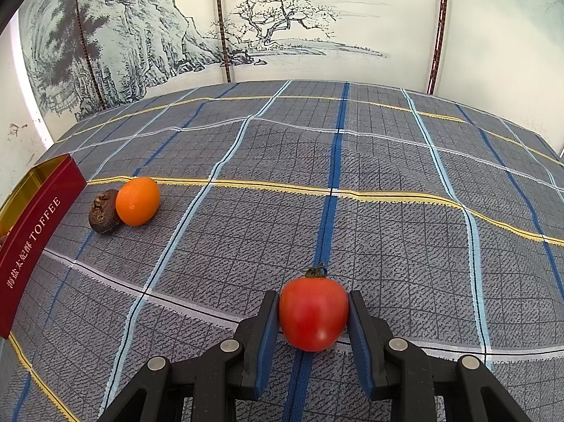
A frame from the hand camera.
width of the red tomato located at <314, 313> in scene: 33 mm
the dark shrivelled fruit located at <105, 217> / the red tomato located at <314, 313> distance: 183 mm
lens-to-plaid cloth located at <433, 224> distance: 157 mm
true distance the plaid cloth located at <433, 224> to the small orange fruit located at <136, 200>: 215 mm
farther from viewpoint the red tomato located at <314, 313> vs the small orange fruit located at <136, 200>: the small orange fruit
